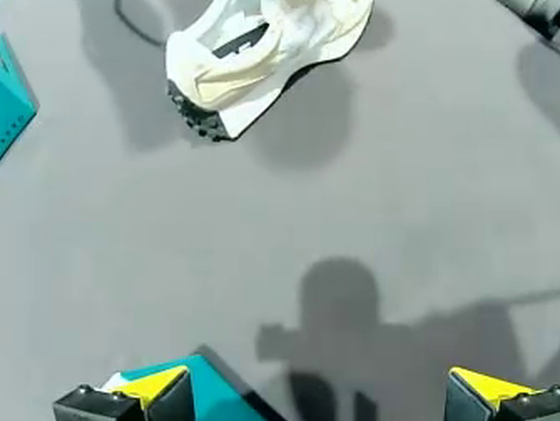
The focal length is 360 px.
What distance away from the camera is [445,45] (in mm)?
376

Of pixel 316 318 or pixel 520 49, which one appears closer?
pixel 316 318

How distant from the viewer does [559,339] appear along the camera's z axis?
0.850 feet

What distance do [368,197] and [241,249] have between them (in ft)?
0.419

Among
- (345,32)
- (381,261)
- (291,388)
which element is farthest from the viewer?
(345,32)

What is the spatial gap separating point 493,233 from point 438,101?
0.158 meters

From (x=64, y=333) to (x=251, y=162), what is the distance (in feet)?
0.899

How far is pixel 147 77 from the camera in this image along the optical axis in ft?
1.319

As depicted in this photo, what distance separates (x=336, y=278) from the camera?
12.07 inches

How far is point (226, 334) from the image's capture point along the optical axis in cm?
30.2

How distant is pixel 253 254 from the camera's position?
32.1cm

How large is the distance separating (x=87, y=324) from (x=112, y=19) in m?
0.443

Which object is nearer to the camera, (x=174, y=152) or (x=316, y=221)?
(x=316, y=221)

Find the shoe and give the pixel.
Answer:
(263, 14)

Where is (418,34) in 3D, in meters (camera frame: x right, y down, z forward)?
(0.164, -0.229, 0.385)

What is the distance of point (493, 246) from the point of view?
0.298 meters

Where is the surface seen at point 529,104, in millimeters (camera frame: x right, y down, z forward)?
(296, -141, 341)

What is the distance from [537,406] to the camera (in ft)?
0.175
